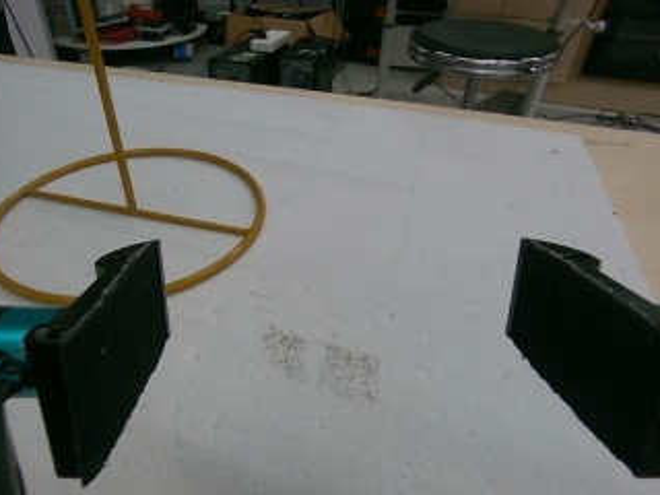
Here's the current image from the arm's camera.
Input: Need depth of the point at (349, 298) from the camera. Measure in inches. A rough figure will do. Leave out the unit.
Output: 8
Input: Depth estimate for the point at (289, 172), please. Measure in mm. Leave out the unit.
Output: 308
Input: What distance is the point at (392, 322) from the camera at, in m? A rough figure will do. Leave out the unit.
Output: 0.20
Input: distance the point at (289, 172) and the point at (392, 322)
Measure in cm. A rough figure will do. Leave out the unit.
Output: 15
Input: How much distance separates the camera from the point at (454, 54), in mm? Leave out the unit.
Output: 928
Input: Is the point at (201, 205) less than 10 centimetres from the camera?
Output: No
